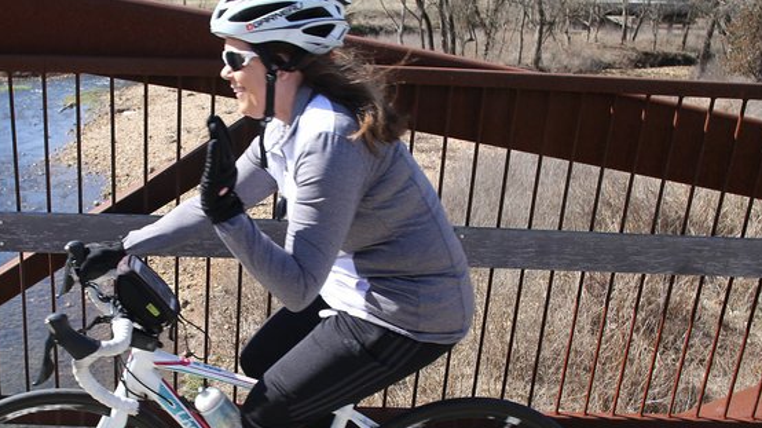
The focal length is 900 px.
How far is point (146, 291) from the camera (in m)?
2.520
